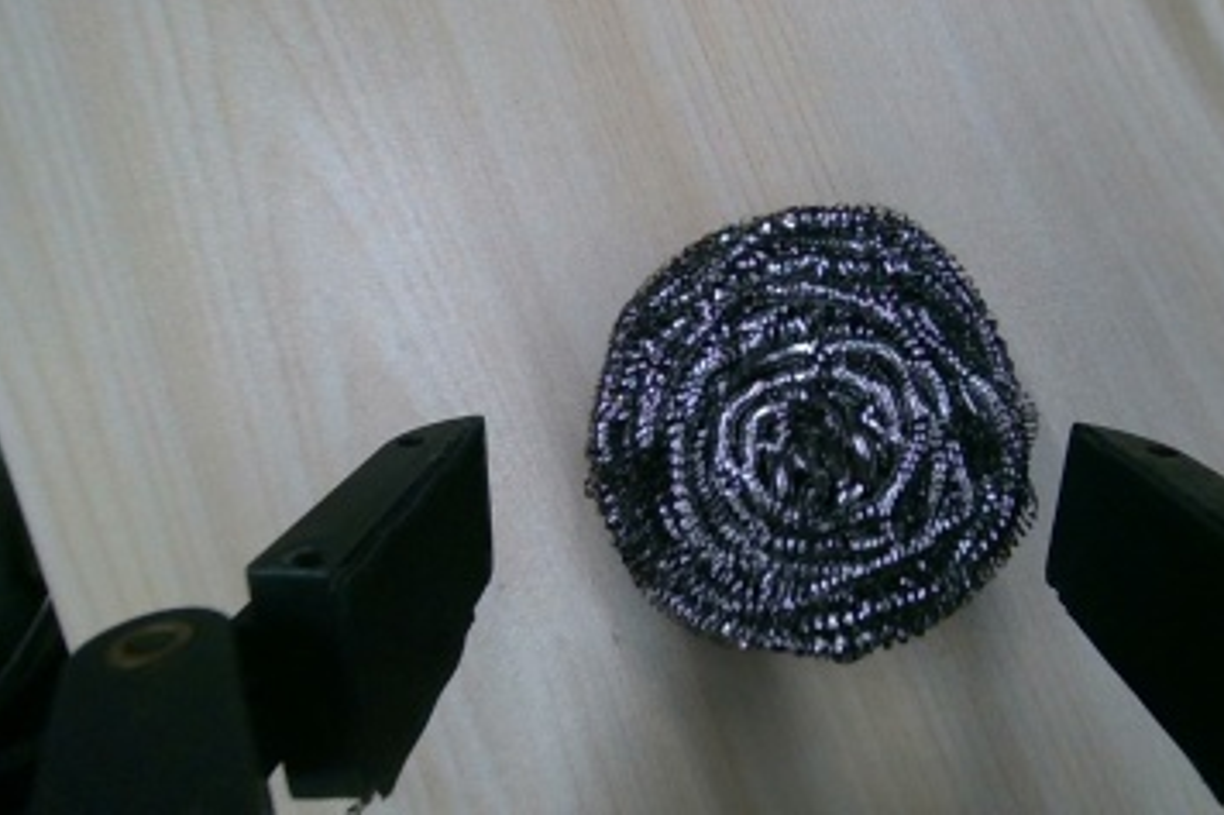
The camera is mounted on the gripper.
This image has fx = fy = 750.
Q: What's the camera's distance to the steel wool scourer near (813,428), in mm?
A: about 88 mm
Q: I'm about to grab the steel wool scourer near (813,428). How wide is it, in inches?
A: about 2.1 in
